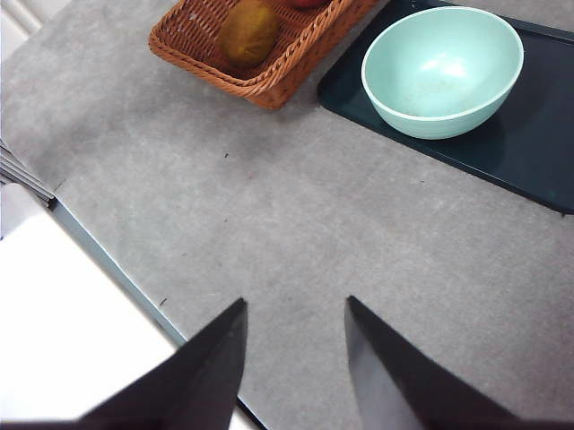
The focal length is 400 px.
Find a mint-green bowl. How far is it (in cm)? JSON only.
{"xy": [443, 67], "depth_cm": 37.2}
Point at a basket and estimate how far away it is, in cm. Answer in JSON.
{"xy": [184, 38], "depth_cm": 47.2}
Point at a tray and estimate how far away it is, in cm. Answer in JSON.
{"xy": [521, 150], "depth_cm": 32.4}
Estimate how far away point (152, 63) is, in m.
0.529
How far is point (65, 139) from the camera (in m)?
0.511
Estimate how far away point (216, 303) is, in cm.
34.6
